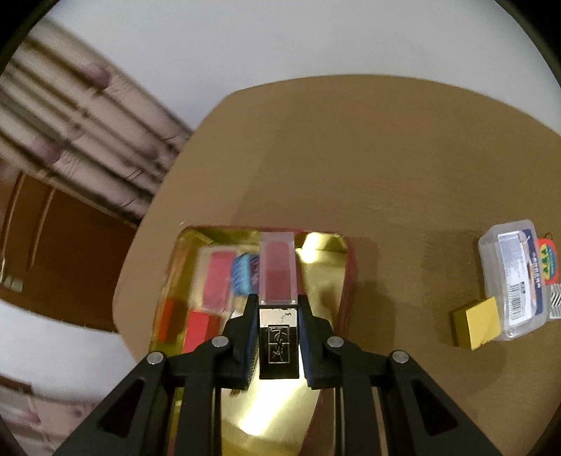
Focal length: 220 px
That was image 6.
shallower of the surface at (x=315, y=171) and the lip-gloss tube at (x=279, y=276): the lip-gloss tube at (x=279, y=276)
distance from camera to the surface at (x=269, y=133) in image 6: 35 cm
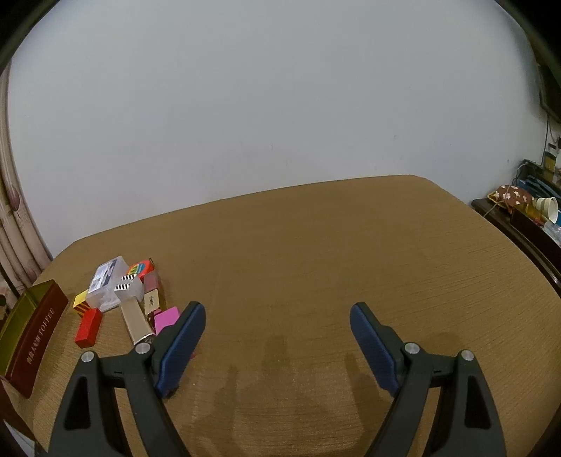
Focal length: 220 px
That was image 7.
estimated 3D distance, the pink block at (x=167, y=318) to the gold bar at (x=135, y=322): 4 cm
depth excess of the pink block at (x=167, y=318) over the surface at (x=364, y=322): 9 cm
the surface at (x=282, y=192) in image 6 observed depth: 28 cm
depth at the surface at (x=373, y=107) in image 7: 39 cm
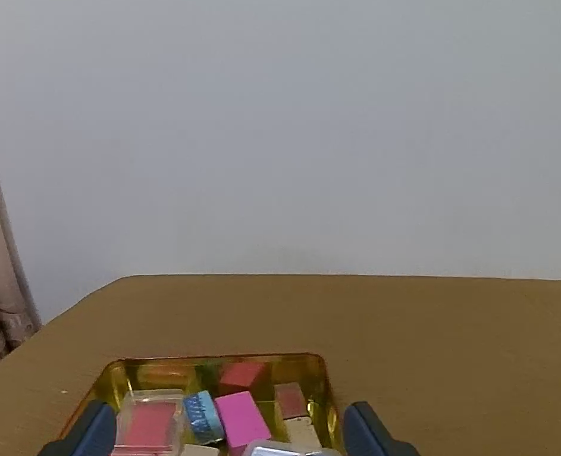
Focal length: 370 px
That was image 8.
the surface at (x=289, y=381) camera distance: 31 cm
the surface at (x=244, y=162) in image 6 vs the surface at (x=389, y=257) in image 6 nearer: the surface at (x=389, y=257) in image 6
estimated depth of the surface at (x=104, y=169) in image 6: 54 cm
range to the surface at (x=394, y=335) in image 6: 16 cm
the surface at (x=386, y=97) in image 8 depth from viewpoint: 54 cm
